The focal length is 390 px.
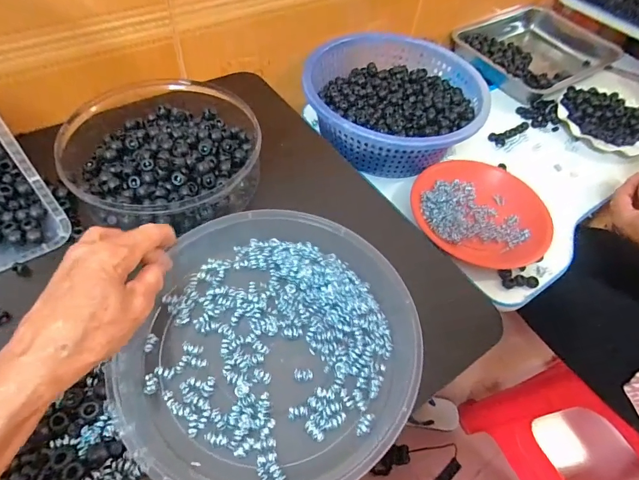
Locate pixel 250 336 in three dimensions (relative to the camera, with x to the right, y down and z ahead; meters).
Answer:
(-0.058, 0.082, 0.331)

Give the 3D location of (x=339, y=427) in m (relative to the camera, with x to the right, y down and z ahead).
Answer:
(0.015, 0.140, 0.294)

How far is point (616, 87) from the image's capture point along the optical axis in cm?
79.1

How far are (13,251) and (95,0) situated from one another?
27.8 centimetres

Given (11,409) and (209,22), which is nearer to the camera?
(11,409)

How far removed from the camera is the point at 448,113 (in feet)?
1.863

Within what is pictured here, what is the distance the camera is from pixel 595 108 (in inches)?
28.96

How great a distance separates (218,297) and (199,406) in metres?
0.092

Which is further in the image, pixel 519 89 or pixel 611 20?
pixel 611 20

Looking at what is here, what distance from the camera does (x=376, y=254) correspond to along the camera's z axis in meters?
0.362

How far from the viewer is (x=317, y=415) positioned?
29.9 cm

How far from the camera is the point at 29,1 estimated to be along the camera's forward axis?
392mm

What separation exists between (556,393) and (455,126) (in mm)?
585

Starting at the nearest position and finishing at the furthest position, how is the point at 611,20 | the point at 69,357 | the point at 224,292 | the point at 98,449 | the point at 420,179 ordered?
1. the point at 69,357
2. the point at 98,449
3. the point at 224,292
4. the point at 420,179
5. the point at 611,20

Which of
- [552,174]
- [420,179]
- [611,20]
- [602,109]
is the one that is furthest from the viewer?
[611,20]

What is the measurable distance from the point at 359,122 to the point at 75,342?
1.489 ft

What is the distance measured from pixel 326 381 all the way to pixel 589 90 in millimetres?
785

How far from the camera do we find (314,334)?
0.337 m

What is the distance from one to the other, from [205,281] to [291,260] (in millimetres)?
80

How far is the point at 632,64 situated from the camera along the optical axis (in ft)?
2.796

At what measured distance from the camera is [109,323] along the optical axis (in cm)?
25.1

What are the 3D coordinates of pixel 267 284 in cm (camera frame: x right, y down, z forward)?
(-4.8, 4.1, 35.9)

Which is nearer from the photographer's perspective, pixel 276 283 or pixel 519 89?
pixel 276 283
